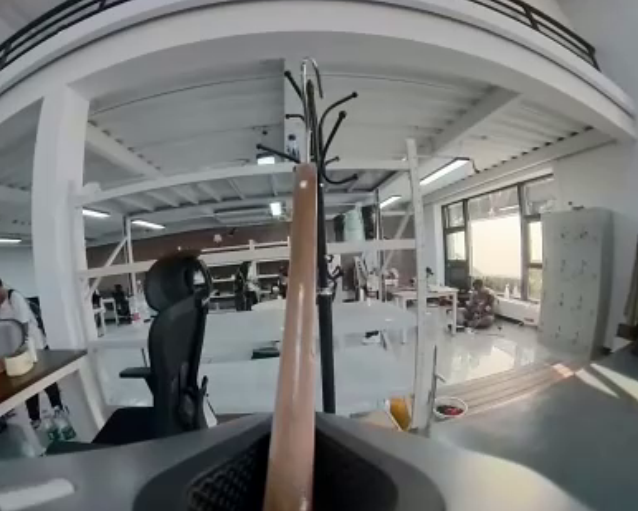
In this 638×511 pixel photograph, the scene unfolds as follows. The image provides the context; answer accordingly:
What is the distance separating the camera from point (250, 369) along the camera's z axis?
64.21 inches

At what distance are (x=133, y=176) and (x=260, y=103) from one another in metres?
2.276

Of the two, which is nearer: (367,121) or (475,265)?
(367,121)

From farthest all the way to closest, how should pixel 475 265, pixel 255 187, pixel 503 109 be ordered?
pixel 475 265 > pixel 503 109 > pixel 255 187

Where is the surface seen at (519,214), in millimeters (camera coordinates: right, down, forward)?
(3554, -831, 3825)

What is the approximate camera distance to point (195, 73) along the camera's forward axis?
159.7 cm

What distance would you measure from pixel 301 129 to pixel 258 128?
19.65 inches

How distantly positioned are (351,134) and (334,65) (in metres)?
1.228

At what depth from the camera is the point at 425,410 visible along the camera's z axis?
54.43 inches

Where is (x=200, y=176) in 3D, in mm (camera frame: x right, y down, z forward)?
(-578, -406, 1157)

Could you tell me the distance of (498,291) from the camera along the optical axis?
4283mm

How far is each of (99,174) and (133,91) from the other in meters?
1.916

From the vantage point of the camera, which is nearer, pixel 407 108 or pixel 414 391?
pixel 414 391

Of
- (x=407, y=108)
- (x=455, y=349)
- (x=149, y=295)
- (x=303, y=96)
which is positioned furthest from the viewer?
(x=455, y=349)

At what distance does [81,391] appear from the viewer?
2.554 feet

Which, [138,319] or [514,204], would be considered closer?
[138,319]

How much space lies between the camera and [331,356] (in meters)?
0.847

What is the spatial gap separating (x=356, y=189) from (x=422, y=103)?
1412 mm

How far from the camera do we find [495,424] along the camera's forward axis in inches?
49.07

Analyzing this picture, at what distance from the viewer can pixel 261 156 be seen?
8.275ft

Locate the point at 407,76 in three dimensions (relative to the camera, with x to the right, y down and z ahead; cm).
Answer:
(75.6, -154.1, 190.0)

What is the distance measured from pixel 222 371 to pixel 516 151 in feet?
15.618

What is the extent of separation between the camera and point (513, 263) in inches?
157.64
